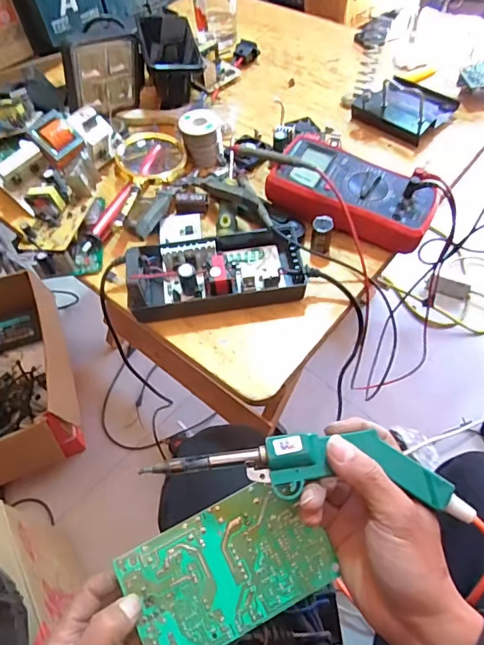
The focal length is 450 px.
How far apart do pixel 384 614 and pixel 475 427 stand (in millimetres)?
725

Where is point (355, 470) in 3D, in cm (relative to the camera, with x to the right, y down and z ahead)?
(7.7, 10.1, 30.6)

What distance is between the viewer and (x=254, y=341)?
0.45 metres

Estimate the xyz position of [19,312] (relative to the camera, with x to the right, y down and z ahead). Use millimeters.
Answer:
(-573, -27, 1151)

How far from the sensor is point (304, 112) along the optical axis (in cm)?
64.1

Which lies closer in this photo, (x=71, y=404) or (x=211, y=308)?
(x=211, y=308)

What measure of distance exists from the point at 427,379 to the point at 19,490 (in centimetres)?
91.3

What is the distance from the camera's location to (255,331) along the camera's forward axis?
0.45 m

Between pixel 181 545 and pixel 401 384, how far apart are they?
813mm

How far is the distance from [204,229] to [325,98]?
305mm

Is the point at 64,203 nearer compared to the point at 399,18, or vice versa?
the point at 64,203

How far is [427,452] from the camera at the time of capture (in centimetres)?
84.8

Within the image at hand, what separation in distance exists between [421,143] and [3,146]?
549 mm

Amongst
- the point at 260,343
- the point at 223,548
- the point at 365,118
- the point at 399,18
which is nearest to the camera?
the point at 223,548

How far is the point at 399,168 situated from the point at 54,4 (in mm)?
1101

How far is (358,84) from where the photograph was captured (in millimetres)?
576

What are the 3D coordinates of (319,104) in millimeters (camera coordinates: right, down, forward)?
(114, -319, 654)

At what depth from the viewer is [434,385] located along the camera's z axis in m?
1.02

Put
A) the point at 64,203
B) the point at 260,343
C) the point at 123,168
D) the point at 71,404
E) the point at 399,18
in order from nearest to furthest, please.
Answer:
the point at 260,343, the point at 64,203, the point at 123,168, the point at 71,404, the point at 399,18

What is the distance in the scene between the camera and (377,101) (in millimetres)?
598

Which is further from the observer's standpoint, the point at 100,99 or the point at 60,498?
the point at 60,498

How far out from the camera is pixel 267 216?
0.49m

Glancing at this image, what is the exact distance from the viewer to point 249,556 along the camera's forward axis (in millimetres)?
349
